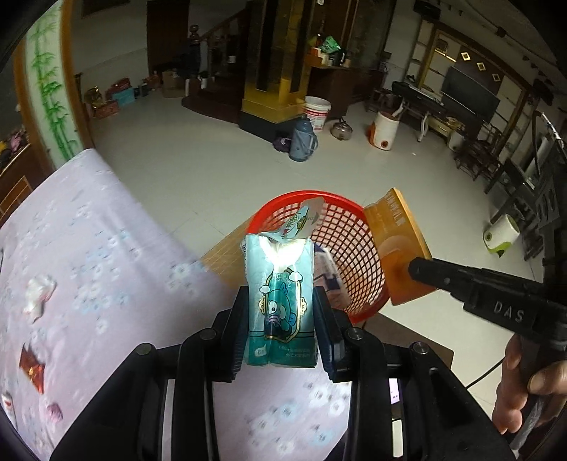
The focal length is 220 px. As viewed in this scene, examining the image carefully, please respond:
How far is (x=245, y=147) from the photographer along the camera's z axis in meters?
1.832

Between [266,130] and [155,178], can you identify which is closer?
[155,178]

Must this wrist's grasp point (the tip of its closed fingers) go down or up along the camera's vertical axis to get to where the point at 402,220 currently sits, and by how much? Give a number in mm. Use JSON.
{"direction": "up", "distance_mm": 48}

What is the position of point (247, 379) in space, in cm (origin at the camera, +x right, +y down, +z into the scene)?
(-3.6, 14.8, 18.7)

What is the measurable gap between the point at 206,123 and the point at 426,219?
243.5 cm

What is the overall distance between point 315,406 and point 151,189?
1683mm

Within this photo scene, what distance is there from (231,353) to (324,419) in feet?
0.603

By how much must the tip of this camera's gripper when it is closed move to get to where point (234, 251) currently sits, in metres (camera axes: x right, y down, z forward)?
(-0.104, -0.001, 0.330)

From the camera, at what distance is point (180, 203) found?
135.2 cm

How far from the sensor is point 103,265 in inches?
9.62

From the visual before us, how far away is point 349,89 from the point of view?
222.4 centimetres

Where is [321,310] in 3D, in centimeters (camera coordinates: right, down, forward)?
(1.8, 3.5, 9.7)

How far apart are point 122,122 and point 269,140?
2.272 meters

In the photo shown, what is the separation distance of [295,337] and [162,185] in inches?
65.75

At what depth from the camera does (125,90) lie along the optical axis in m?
2.459

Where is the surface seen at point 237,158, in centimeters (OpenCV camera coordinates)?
(-37.8, -64.7, 171.7)

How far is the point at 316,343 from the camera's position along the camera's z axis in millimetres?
100

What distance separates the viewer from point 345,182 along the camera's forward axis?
168.6cm

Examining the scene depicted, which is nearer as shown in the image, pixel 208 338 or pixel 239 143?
pixel 208 338

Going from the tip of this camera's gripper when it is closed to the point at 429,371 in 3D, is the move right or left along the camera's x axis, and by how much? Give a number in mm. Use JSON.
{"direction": "right", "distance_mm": 50}

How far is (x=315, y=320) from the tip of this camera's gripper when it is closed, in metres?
0.037

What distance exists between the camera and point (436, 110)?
2091 millimetres

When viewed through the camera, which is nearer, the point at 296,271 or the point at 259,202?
the point at 296,271

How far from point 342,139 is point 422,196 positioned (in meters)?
1.048

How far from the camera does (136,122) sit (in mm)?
2132

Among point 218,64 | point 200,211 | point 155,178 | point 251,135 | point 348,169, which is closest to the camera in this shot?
point 200,211

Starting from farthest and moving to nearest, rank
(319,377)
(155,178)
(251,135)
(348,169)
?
(251,135) → (348,169) → (155,178) → (319,377)
